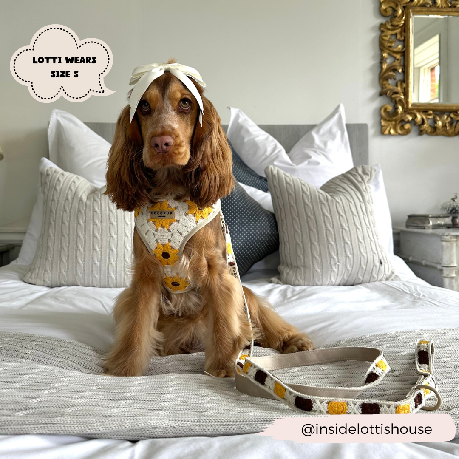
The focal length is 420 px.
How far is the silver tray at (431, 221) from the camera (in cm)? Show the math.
Edge pixels: (405, 222), (452, 221)
Actual span ~ 27.6 cm
Apparent span = sqrt((452 - 405)**2 + (222 - 221)**2) = 47 px
Distance from the camera = focal length * actual span / apparent span = 420 * 27.6 / 47 = 246.6 cm
